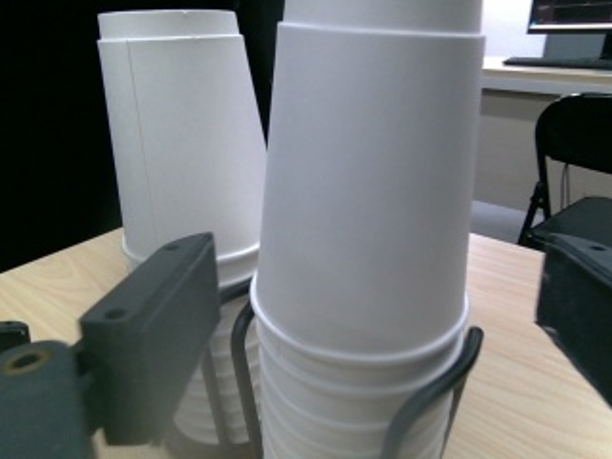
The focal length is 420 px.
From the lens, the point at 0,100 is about 1096 mm away.
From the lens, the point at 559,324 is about 86 mm away.
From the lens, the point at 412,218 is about 118 mm away.
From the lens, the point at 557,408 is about 275 mm away.
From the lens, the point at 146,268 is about 83 mm away.
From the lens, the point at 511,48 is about 1855 mm away.
